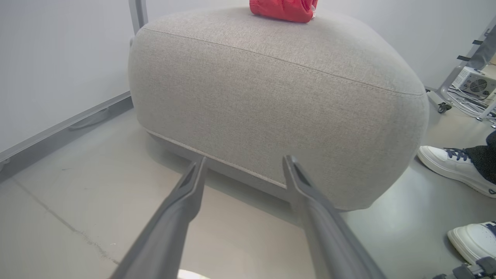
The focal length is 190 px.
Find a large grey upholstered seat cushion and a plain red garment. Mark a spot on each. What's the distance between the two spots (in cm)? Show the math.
Large grey upholstered seat cushion: pixel (259, 88), depth: about 27.1 cm
Plain red garment: pixel (297, 9), depth: about 31.2 cm
Gap in the image plane: about 16.0 cm
Depth gap = 31.2 - 27.1 = 4.1 cm
Straight-line distance = sqrt(gap in the image plane^2 + depth gap^2) = sqrt(16.0^2 + 4.1^2) = 16.5 cm
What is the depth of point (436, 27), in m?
0.894
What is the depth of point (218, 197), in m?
0.442
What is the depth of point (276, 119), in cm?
27.9
